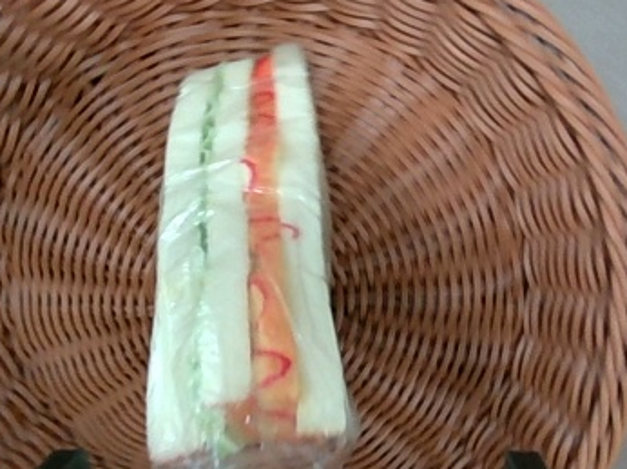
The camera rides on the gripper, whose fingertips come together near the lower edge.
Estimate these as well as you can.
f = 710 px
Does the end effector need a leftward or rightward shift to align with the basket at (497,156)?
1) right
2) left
1) right
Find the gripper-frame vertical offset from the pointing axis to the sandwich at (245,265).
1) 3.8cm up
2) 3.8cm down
1) 3.8cm up
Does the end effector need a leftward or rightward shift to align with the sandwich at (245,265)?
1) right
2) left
2) left
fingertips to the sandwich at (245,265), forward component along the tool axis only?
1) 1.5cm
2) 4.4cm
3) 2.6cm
2) 4.4cm
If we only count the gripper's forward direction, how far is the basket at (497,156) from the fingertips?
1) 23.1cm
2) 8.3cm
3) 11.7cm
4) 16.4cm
3) 11.7cm
